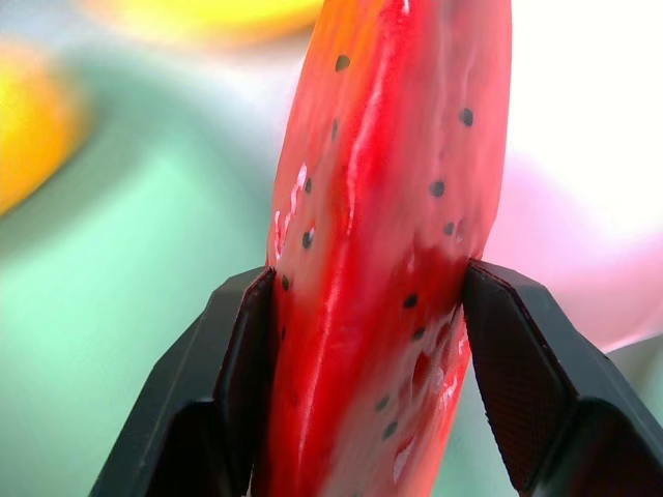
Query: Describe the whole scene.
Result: Two black gripper fingers are on either side of a shiny red object dotted with dark specks, which looks a bit like a toy slice of fruit. Behind it are a blurry pale green surface, orange-yellow shapes at the upper left, and a bright white and pink area on the right.
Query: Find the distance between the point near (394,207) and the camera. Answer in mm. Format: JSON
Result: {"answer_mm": 64}
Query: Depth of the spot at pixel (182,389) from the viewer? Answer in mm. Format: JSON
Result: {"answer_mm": 59}
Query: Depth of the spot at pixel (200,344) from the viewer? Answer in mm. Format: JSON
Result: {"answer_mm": 65}
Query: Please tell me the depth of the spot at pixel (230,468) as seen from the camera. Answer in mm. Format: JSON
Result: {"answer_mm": 63}
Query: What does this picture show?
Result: A close-up of a glossy red object with small dark spots between two black gripper fingers.
